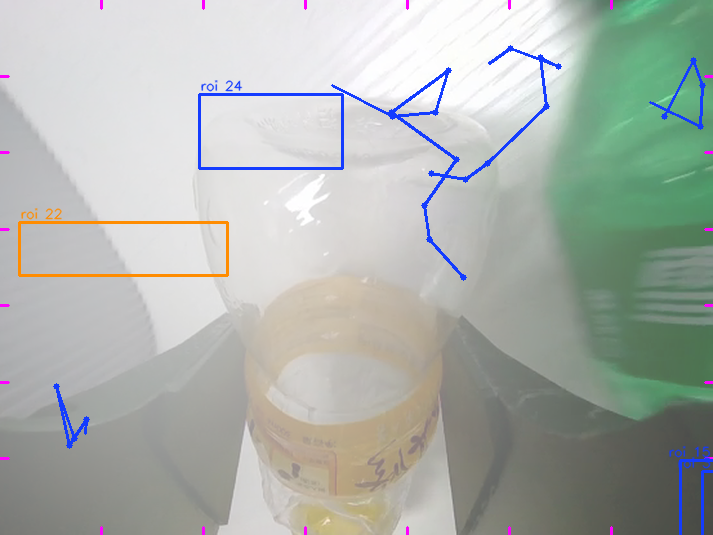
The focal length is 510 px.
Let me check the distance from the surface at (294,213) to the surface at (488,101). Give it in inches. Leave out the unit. 2.5
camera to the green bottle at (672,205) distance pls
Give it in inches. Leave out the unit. 3.6
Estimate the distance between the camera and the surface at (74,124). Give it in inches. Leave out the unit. 7.9
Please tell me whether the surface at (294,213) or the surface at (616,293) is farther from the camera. surface at (294,213)
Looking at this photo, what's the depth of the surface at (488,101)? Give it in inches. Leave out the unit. 5.7
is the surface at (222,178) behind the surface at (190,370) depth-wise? yes
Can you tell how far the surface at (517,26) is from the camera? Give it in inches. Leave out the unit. 5.4
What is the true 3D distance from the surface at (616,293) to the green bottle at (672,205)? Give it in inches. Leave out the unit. 0.8
